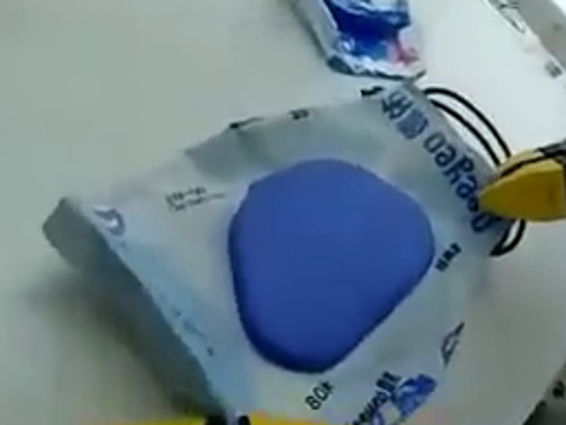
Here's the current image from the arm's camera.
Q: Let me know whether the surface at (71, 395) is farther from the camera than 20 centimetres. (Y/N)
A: N
